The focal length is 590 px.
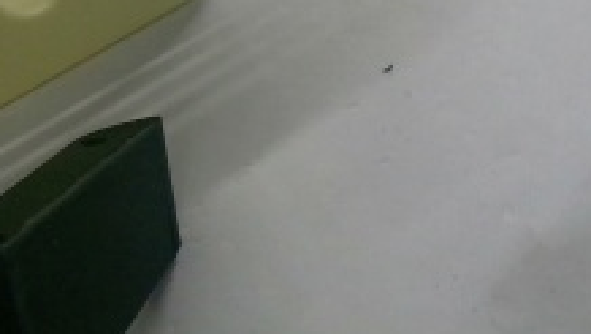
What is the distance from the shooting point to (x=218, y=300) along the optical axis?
0.325 feet

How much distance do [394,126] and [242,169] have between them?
0.028 meters

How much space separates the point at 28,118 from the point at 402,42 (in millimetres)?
72

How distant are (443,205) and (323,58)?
38mm

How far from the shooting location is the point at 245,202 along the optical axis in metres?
0.106

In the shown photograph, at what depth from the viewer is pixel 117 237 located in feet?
0.270

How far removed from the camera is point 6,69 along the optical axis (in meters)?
0.111

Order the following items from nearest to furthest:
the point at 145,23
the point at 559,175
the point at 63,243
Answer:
the point at 63,243
the point at 559,175
the point at 145,23

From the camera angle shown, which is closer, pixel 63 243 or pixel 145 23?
pixel 63 243

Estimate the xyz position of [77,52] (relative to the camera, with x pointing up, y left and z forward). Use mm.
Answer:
(21, 39, 116)

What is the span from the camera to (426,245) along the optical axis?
0.097 metres

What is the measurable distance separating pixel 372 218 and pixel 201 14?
5.6 cm

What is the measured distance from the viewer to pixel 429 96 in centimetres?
10.8

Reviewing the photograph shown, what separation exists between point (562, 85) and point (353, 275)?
0.175 ft

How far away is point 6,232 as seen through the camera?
68 mm

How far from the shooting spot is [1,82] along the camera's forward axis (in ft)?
0.369

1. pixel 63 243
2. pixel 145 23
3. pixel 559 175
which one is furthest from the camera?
pixel 145 23

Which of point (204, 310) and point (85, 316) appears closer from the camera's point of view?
point (85, 316)

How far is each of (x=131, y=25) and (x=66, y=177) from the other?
0.050m

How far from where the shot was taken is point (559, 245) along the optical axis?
0.092m

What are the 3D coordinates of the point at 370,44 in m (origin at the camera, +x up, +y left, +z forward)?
(0.024, -0.015, 0.115)

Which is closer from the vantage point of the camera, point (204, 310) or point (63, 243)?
point (63, 243)

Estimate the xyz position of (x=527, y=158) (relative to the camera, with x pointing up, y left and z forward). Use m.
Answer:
(0.001, -0.041, 0.100)
